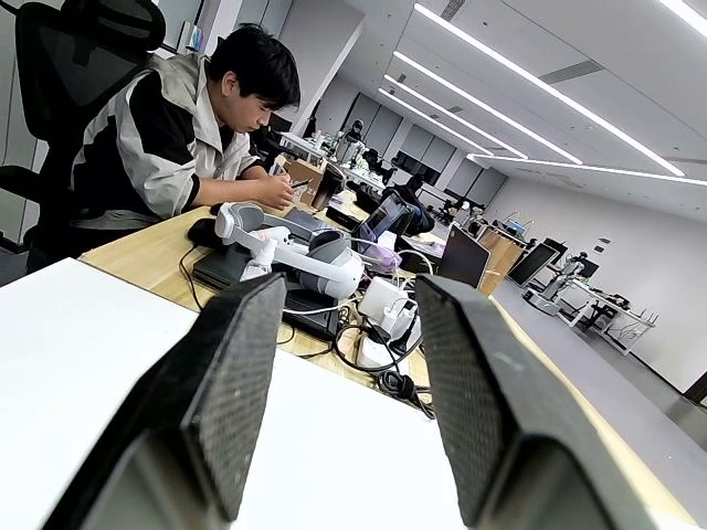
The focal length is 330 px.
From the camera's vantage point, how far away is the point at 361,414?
1.449 ft

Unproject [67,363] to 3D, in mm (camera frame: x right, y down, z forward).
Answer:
(-265, 85, 313)

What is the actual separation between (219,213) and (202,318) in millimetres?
572

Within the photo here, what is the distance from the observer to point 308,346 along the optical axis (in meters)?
0.531

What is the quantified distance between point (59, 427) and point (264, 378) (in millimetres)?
294

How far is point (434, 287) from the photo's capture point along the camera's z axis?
81 mm

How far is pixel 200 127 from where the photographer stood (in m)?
0.862

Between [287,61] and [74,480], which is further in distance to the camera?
[287,61]

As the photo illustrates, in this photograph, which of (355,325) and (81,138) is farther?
(81,138)

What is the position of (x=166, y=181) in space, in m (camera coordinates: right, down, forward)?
(-0.428, -0.213, 0.777)

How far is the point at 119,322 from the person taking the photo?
0.385 meters

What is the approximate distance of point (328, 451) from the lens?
368mm

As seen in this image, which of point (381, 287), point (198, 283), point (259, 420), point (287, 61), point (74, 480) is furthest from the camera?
point (287, 61)

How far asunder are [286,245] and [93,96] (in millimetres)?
826

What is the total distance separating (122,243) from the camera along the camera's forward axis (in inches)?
21.01

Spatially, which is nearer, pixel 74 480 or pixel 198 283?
pixel 74 480

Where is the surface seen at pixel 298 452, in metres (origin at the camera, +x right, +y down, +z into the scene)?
(-0.055, 0.186, 0.349)

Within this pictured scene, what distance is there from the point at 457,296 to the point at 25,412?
35.3cm

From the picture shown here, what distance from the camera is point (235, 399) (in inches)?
2.58

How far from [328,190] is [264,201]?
1.609 feet

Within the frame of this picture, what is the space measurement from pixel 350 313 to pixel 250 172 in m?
0.729

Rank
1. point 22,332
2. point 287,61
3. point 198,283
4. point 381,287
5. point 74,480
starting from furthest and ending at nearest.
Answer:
point 287,61
point 381,287
point 198,283
point 22,332
point 74,480

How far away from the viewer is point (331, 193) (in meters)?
1.443
